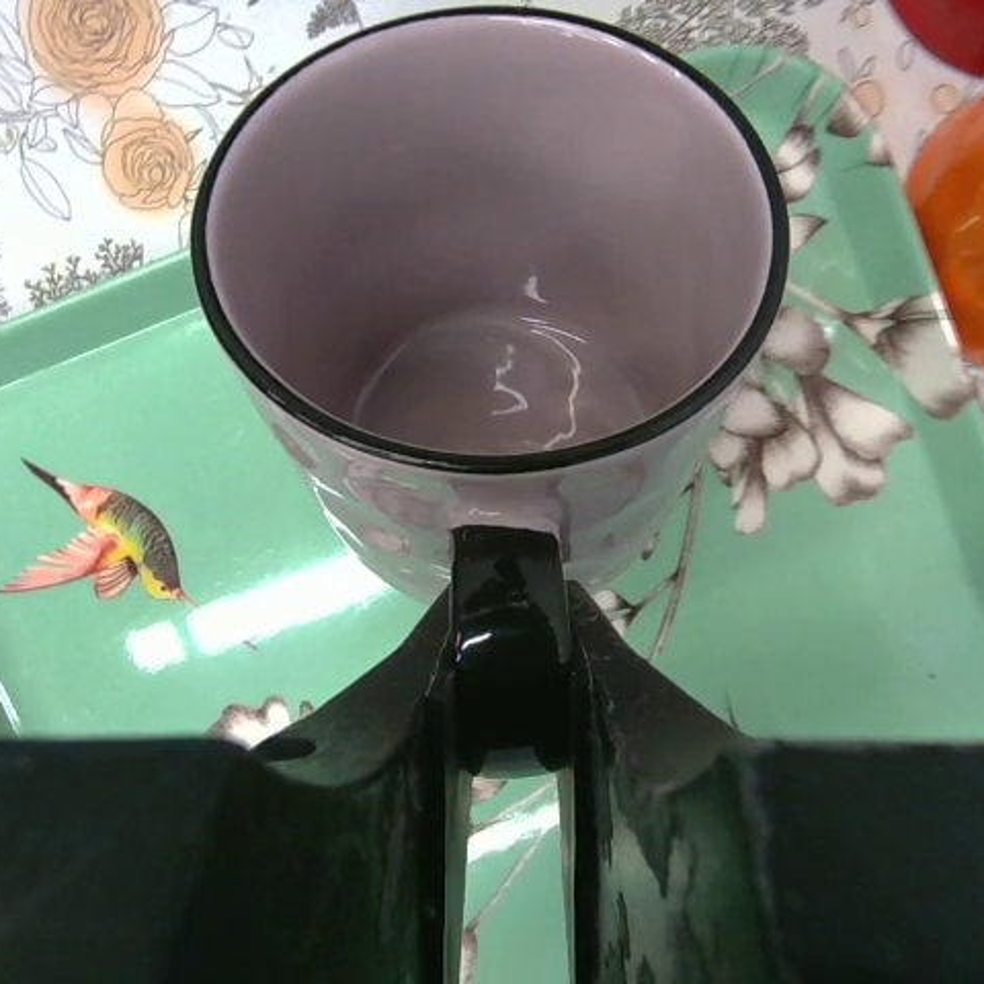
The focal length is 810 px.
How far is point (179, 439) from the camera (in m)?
0.23
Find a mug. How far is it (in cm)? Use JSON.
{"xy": [493, 236], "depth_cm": 17.2}
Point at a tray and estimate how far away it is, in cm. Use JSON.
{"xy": [884, 616], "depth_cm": 24.5}
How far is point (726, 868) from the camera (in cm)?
3.3
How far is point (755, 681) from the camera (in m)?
0.24
